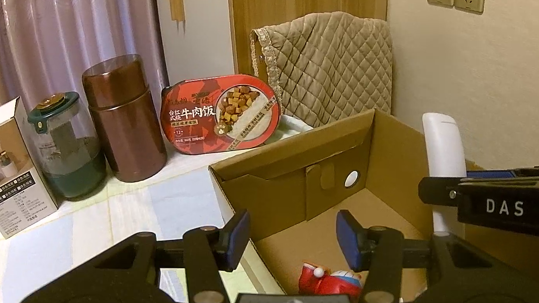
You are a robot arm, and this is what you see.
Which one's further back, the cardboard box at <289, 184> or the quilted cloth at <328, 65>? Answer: The quilted cloth is further.
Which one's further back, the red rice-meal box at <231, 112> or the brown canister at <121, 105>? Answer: The red rice-meal box is further.
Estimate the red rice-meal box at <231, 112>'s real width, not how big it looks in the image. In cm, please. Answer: It measures about 12.8cm.
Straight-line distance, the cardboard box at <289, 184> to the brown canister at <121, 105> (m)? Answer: Best guess: 0.283m.
